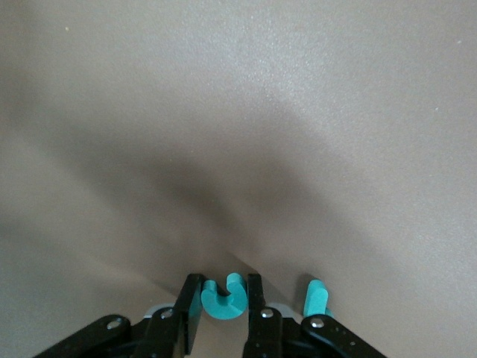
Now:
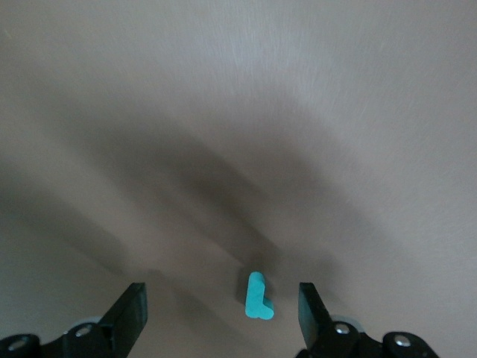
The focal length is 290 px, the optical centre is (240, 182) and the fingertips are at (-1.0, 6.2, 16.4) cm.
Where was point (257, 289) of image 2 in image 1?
[320, 298]
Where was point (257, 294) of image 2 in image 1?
[319, 304]
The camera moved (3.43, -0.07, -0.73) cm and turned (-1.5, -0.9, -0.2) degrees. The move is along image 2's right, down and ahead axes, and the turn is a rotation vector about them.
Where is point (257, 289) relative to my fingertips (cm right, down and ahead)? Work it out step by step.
In image 1: (320, 298)
Lens distortion: small
Corrected for the turn = (320, 298) rotated by (1.5, 0.9, 0.2) degrees = (324, 290)
Shift in x = 324 - 257 = 67 px
Pixels from centre = 324 - 240 = 84 px
Depth = (focal length * move right - pixels from centre * move ahead) / shift = (290 * 3.43 - 84 * (-0.73)) / 67 = (994.7 - (-61.32)) / 67 = 1056.02 / 67 = 15.8 cm
Right of the camera = (x - centre x) * depth / focal length = (257 - 240) * 15.8 / 290 = 0.9 cm
Down from the camera = (y - centre y) * depth / focal length = (289 - 182) * 15.8 / 290 = 5.8 cm
Offset = (right, down, depth) - fingertips = (0.9, 5.8, 15.8) - (-1.0, 6.2, 16.4) = (1.9, -0.4, -0.6) cm
Between the fingers? yes
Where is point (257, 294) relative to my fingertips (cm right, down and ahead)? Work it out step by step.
In image 1: (319, 304)
Lens distortion: small
Corrected for the turn = (319, 304) rotated by (1.5, 0.9, 0.2) degrees = (323, 296)
Shift in x = 323 - 257 = 66 px
Pixels from centre = 323 - 240 = 83 px
Depth = (focal length * move right - pixels from centre * move ahead) / shift = (290 * 3.43 - 83 * (-0.73)) / 66 = (994.7 - (-60.59)) / 66 = 1055.29 / 66 = 16.0 cm
Right of the camera = (x - centre x) * depth / focal length = (257 - 240) * 16.0 / 290 = 0.9 cm
Down from the camera = (y - centre y) * depth / focal length = (294 - 182) * 16.0 / 290 = 6.2 cm
Offset = (right, down, depth) - fingertips = (0.9, 6.2, 16.0) - (-1.0, 6.2, 16.4) = (1.9, 0.0, -0.4) cm
Between the fingers? yes
